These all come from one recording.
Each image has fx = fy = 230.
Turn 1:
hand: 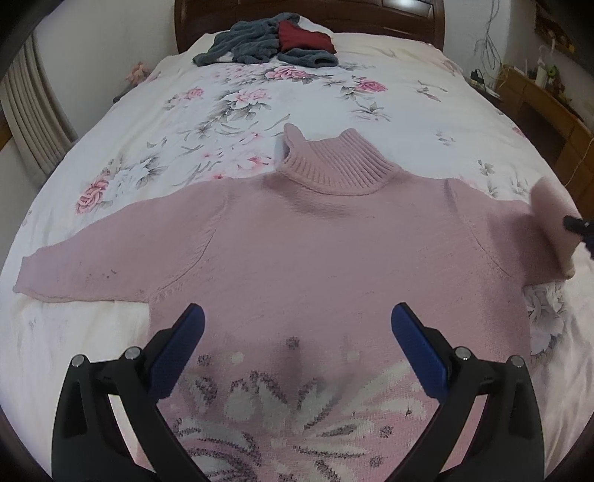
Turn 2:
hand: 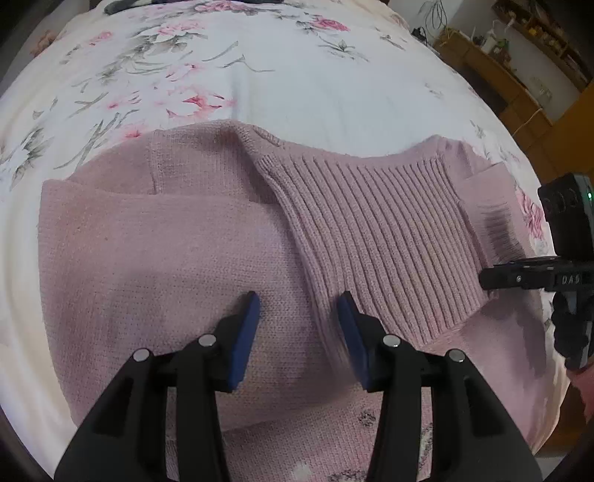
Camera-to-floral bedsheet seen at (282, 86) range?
194 millimeters.

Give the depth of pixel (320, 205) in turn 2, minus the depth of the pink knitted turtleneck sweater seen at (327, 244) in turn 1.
-120 millimeters.

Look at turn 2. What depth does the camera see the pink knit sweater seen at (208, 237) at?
118 millimeters.

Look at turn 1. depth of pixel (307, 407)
157 millimeters.

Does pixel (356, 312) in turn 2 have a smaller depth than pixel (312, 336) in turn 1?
Yes.

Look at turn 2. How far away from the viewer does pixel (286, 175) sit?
133 millimeters.

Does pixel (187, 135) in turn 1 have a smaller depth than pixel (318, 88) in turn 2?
No.

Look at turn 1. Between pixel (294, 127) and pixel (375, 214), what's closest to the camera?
Pixel (375, 214).

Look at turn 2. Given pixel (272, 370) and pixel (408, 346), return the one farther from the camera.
Pixel (272, 370).

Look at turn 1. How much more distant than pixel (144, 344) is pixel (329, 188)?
109 millimeters.

